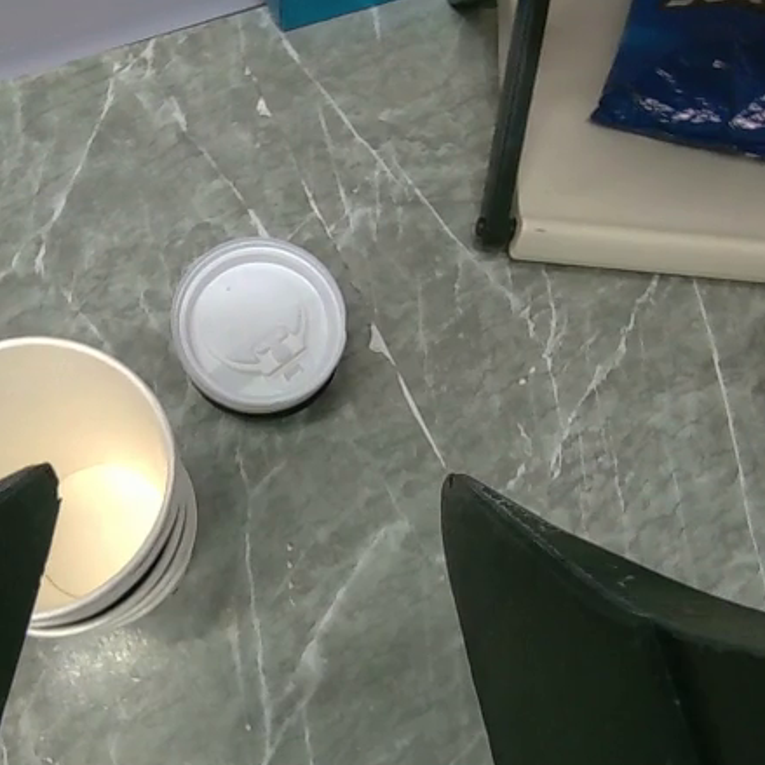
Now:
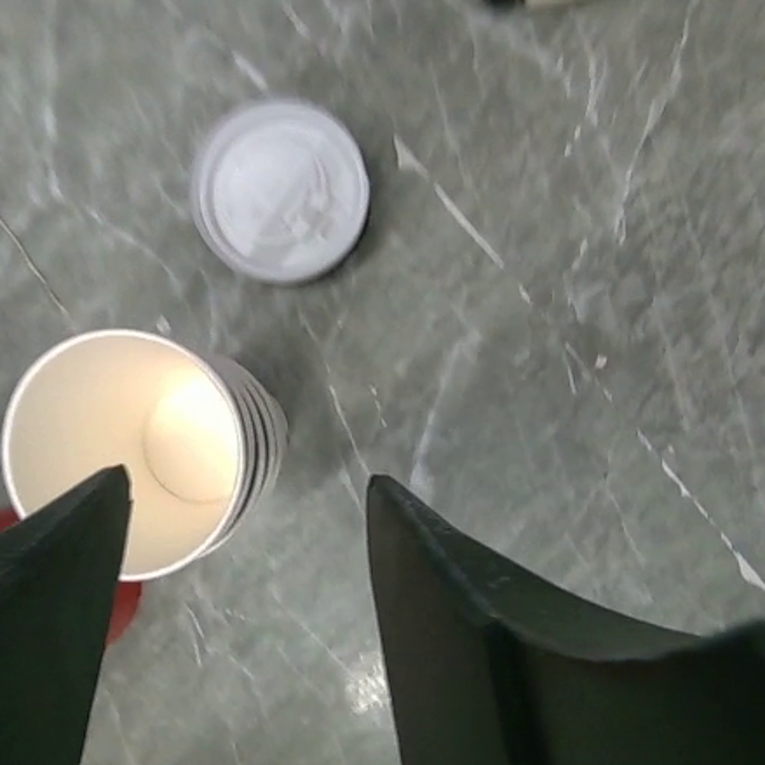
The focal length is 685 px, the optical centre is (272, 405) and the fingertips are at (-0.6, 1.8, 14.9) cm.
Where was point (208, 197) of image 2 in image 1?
[190, 305]
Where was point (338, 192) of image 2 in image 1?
[313, 343]
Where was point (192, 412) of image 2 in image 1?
[118, 485]
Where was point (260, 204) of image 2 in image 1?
[237, 327]
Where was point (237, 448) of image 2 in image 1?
[149, 531]
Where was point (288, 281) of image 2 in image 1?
[240, 406]
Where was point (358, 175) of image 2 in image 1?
[336, 333]
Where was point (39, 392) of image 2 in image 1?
out of view
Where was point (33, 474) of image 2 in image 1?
out of view
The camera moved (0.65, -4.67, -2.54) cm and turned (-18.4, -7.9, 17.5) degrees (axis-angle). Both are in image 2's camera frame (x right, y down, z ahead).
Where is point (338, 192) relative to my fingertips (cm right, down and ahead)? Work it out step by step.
Match in image 1: (313, 343)
Lens distortion: small
Corrected for the turn = (313, 343) rotated by (18.4, 7.9, -17.5) degrees = (358, 80)
Shift in y = 80 - 192 = -112 px
Pixels from centre = 80 - 405 = -325 px
Depth = (focal length * move down - pixels from centre * move ahead) / shift = (685 * (-4.67) - (-325) * (-2.54)) / (-112) = (-3198.95 - 825.5) / (-112) = -4024.45 / (-112) = 35.9 cm
Right of the camera = (x - centre x) * depth / focal length = (338 - 272) * 35.9 / 685 = 3.5 cm
Down from the camera = (y - centre y) * depth / focal length = (192 - 405) * 35.9 / 685 = -11.2 cm
From the fingertips = (right, down, depth) - fingertips = (3.5, -11.2, 35.9) - (-0.6, 1.8, 14.9) = (4.1, -13.0, 21.0) cm
Would the fingertips close on that exact spot? no
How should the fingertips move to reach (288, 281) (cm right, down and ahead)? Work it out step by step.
Match in image 1: (240, 406)
Lens distortion: small
Corrected for the turn = (240, 406) rotated by (18.4, 7.9, -17.5) degrees = (302, 177)
Shift in y = 177 - 281 = -104 px
Pixels from centre = 177 - 405 = -228 px
Depth = (focal length * move down - pixels from centre * move ahead) / shift = (685 * (-4.67) - (-228) * (-2.54)) / (-104) = (-3198.95 - 579.12) / (-104) = -3778.07 / (-104) = 36.3 cm
Right of the camera = (x - centre x) * depth / focal length = (288 - 272) * 36.3 / 685 = 0.8 cm
Down from the camera = (y - centre y) * depth / focal length = (281 - 405) * 36.3 / 685 = -6.6 cm
From the fingertips = (right, down, depth) - fingertips = (0.8, -6.6, 36.3) - (-0.6, 1.8, 14.9) = (1.4, -8.4, 21.4) cm
Would the fingertips close on that exact spot? no
